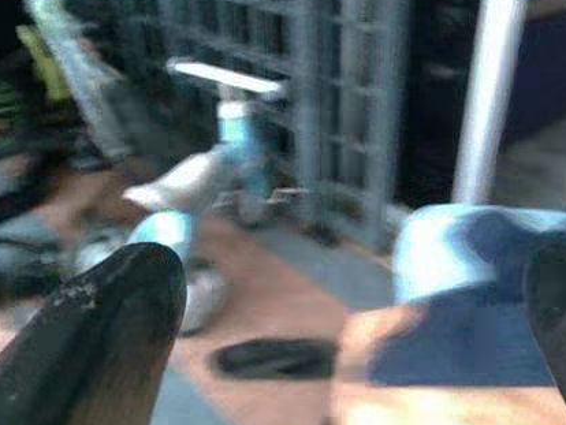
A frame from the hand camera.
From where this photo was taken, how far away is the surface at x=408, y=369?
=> 29.1 centimetres
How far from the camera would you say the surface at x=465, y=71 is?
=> 110.4 centimetres
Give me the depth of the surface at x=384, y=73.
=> 105.2 centimetres
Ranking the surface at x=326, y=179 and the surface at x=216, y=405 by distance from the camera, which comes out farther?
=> the surface at x=326, y=179
